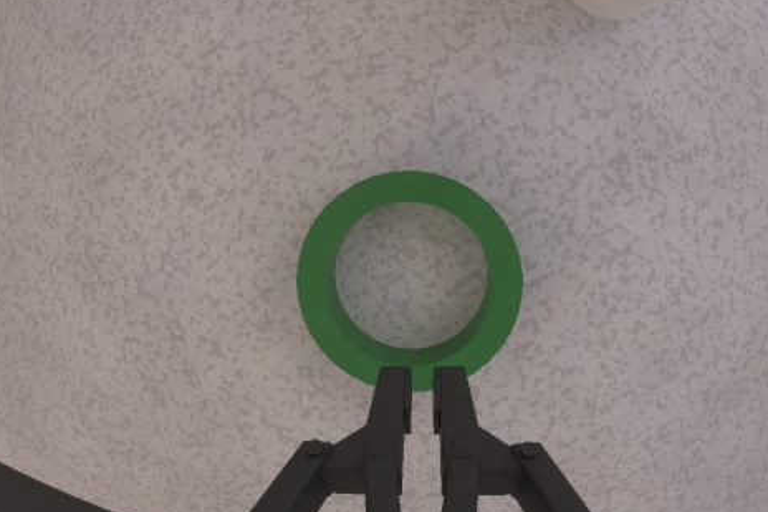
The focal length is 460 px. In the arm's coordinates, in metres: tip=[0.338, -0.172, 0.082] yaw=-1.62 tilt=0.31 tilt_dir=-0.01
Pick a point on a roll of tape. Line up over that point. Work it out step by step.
Roll of tape: at (373, 352)
Spot straight below the gripper: (425, 296)
Error right in the picture ≈ -0.025 m
Error up in the picture ≈ -0.023 m
Picture right, in the arm's axes = (cos(yaw), sin(yaw)) = (cos(-1.62), sin(-1.62)) = (-0.049, -0.999)
Picture up, in the arm's axes = (-sin(yaw), cos(yaw)) = (0.999, -0.049)
Move = error right × picture right + error up × picture up = -0.025 × (-0.049, -0.999) + (-0.023) × (0.999, -0.049) = (-0.022, 0.026) m
Target = tip + move = (0.338, -0.172) + (-0.022, 0.026) = (0.316, -0.146) m
Length of the move = √((-0.022)² + 0.026²) = 0.034 m
Lined up before moving (within 0.02 m)? 0.034 ≥ 0.02, so no
